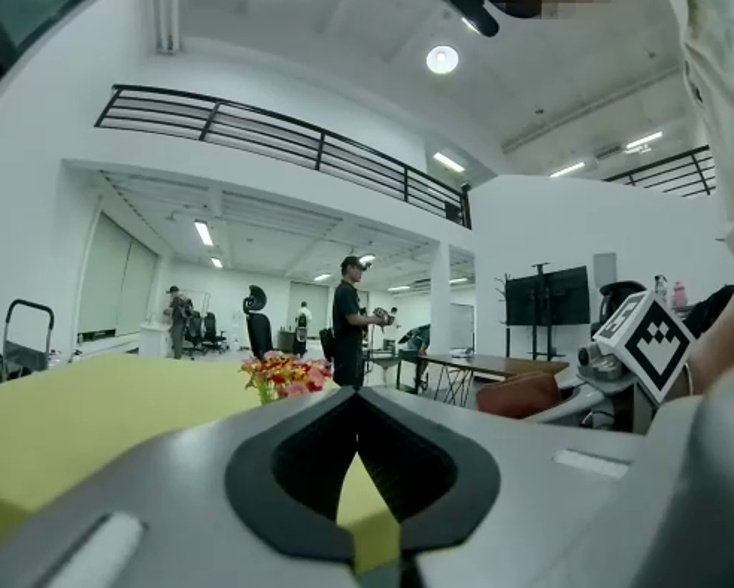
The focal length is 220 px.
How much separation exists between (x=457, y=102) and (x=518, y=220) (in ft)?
11.186

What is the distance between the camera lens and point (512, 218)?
11.097ft

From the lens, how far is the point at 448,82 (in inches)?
140.38

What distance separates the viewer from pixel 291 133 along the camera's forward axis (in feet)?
8.266

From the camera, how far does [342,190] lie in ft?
8.843

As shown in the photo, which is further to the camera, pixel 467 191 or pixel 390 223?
pixel 467 191

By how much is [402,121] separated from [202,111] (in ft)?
11.925

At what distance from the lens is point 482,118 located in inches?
176.68

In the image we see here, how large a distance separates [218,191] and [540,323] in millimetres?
4632

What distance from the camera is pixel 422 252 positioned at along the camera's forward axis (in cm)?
463.3

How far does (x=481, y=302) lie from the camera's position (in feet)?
12.374

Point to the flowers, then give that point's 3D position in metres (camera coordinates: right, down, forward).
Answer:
(281, 373), at (-0.144, 0.137, 0.358)

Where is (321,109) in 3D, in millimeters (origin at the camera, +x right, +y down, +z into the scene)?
(-710, -2976, 2937)

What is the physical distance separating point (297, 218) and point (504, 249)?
3.510m

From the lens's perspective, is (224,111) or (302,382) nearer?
(302,382)

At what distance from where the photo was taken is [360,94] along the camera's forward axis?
3.215 metres

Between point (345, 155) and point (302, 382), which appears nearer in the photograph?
point (302, 382)

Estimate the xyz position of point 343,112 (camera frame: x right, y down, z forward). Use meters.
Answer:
(-0.367, -3.097, 3.166)
